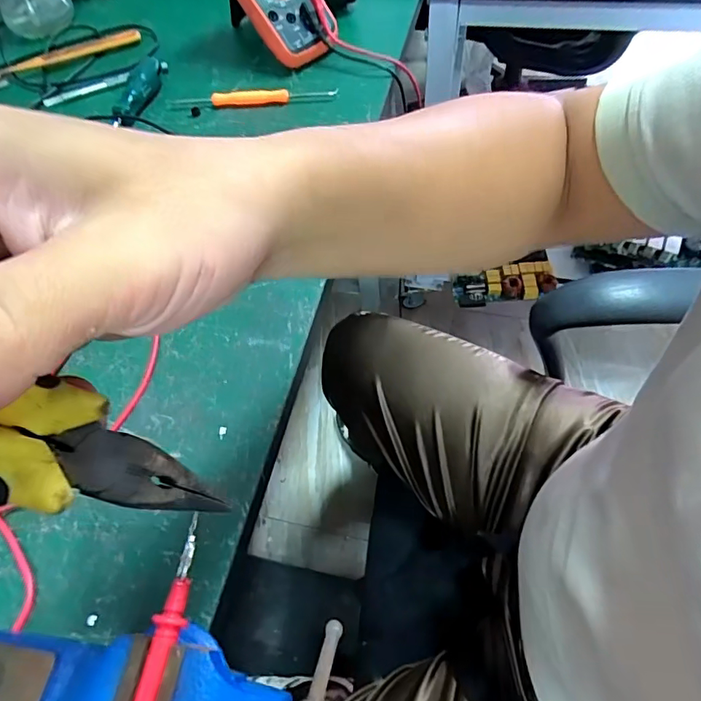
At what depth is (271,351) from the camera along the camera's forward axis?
351 millimetres

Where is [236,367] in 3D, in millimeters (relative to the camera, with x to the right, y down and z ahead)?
(-80, 12, 347)

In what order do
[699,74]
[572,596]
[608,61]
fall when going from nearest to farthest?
[699,74] < [572,596] < [608,61]

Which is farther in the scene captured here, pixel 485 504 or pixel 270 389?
pixel 485 504

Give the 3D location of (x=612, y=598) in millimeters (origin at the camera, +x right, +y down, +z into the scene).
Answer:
(148, 141, 276)

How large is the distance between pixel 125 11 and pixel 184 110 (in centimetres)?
22.8

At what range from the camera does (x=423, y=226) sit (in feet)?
0.786

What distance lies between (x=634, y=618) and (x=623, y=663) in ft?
0.083

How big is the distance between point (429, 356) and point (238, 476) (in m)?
0.316

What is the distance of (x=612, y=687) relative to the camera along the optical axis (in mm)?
265

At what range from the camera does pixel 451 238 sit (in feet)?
0.850

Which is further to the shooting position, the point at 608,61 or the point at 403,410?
the point at 608,61

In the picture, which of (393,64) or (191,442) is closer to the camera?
(191,442)

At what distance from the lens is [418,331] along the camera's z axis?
23.36 inches

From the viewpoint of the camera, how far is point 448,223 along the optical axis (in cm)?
25.2

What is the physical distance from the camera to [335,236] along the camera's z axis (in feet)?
0.621

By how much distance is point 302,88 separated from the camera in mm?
501

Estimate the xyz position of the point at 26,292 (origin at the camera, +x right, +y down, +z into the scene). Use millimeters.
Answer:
(-62, -11, 94)

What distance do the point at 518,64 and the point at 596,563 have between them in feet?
4.170

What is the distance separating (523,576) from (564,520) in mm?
60

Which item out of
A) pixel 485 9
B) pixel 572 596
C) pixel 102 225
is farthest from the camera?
pixel 485 9

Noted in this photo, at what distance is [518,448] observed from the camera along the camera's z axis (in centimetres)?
50.4

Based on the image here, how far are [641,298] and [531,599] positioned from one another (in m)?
0.299
